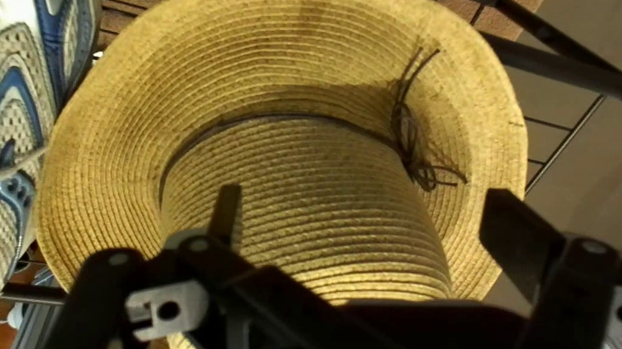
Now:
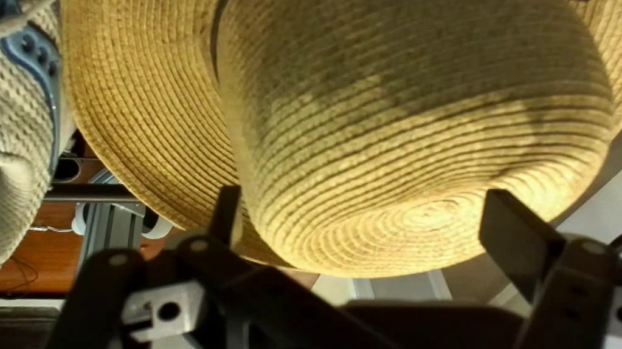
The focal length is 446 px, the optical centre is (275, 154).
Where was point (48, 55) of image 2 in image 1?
[26, 191]
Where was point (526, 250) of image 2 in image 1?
on the gripper
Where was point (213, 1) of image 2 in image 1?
[165, 160]
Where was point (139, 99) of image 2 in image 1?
[95, 220]
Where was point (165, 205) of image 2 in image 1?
hidden
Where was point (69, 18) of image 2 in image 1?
[49, 161]
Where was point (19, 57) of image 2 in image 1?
[3, 194]
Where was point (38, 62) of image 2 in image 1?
[17, 197]
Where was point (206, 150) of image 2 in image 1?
hidden
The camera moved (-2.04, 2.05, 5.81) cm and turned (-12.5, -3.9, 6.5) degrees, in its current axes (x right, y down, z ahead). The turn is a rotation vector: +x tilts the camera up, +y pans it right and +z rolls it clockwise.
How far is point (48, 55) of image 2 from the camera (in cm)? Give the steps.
Match in image 1: (26, 191)
Lens distortion: small
Corrected for the turn = (26, 191) rotated by (12.5, 3.9, -6.5) degrees = (65, 119)
Disparity in y = 119 - 55 = 64 px
Pixels from centre = 119 - 154 = -35 px
Depth = (focal length * move down - pixels from centre * move ahead) / disparity = (446 * 2.05 - (-35) * 5.81) / 64 = (914.3 - (-203.35)) / 64 = 1117.65 / 64 = 17.5 cm
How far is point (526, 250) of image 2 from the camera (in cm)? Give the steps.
Match in image 1: it moves with the camera, so can't triangulate
Depth ~ 13.1 cm
